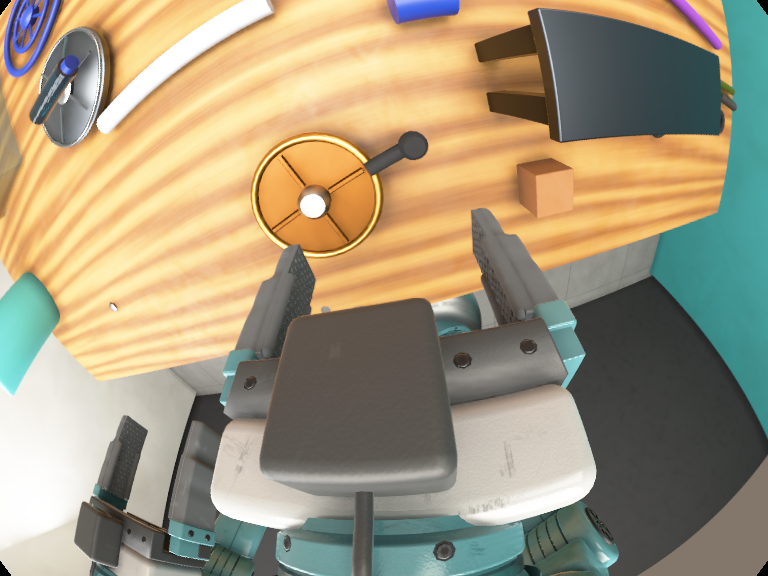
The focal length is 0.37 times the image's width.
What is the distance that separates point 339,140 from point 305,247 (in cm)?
13.4

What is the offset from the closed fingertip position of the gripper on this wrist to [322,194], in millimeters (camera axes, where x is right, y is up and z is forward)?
(-65, 72, 118)

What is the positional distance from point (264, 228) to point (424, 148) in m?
0.196

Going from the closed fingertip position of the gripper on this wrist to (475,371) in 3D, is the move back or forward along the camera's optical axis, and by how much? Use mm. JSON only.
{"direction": "back", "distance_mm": 92}

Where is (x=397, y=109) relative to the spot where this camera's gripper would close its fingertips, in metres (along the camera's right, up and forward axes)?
(0.012, 0.167, 0.105)

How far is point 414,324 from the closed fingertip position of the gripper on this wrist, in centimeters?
11.0

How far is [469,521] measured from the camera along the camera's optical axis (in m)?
0.040

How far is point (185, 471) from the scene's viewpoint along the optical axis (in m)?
0.119

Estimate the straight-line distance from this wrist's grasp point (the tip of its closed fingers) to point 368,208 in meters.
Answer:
0.163

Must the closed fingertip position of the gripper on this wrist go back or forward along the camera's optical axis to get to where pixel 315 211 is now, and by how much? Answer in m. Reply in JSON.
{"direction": "forward", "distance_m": 0.126}

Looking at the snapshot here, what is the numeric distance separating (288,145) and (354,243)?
0.439 feet

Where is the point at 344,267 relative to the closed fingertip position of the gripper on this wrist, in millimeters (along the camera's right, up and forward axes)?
(-56, 5, 227)

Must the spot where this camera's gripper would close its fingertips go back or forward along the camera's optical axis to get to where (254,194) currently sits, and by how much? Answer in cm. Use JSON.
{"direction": "forward", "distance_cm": 11.9}

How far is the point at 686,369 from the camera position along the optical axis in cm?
91.1

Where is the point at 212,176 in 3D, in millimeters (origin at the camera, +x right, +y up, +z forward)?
(-210, 136, 285)

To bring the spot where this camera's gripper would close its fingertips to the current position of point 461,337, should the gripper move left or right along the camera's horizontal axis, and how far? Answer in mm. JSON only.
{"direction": "right", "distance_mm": 19}

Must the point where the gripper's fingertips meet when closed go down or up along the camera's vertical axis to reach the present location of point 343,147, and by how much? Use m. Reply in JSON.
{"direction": "up", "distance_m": 0.116}

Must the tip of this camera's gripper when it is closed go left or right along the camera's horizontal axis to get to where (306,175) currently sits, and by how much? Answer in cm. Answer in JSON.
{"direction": "left", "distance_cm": 8.4}

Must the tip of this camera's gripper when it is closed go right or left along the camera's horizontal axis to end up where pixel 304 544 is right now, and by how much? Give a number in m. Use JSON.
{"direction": "left", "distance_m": 0.017}

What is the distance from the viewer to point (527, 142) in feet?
0.936
